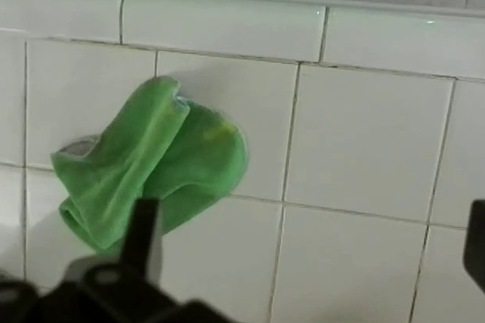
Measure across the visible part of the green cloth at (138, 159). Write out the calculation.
Physical size ≈ 10.1 cm
Opposite edges: (110, 123), (186, 220)
Size in the image = √((186 - 110)² + (220 - 123)²) = 123 px
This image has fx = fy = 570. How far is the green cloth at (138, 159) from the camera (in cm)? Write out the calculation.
Depth = focal length × physical size / size in the image = 570 × 10.1 / 123 = 46.8 cm
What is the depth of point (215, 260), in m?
0.483
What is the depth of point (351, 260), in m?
0.459
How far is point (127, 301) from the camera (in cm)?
10.7
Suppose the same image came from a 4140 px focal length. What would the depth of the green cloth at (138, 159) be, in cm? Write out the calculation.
Depth = focal length × physical size / size in the image = 4140 × 10.1 / 123 = 340.0 cm
